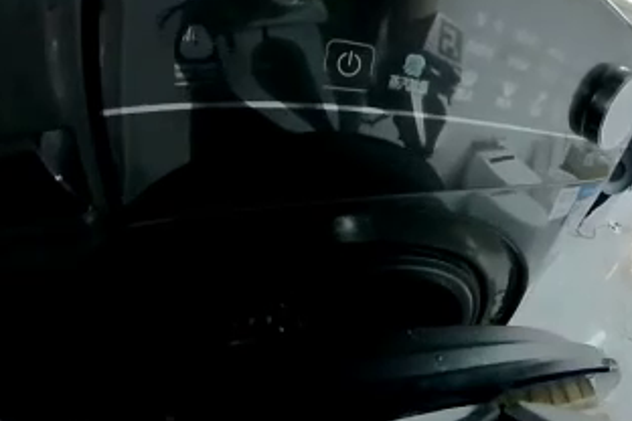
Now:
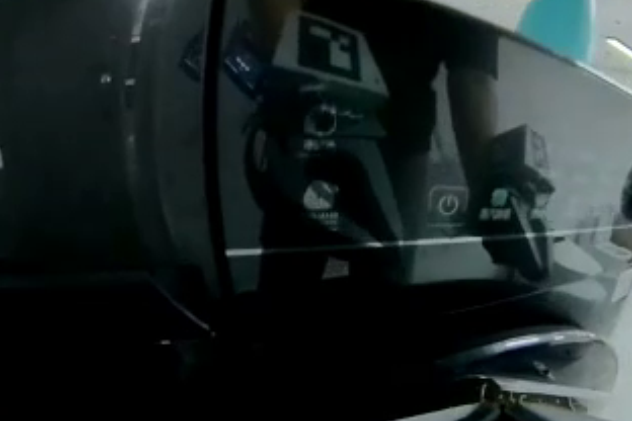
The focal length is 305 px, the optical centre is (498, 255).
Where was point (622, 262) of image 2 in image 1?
[563, 182]
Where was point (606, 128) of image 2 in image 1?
[557, 16]
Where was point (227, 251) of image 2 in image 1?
[98, 115]
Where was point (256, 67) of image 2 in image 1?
moved
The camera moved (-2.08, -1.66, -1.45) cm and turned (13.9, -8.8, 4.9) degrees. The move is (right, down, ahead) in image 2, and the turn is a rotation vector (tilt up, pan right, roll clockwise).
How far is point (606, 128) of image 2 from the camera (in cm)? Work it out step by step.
Match in image 1: (557, 16)
Lens distortion: too large to triangulate
Depth by eye: about 16.9 cm
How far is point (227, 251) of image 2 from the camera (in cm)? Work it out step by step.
Match in image 1: (98, 115)
Lens distortion: too large to triangulate
Depth by eye: about 8.6 cm
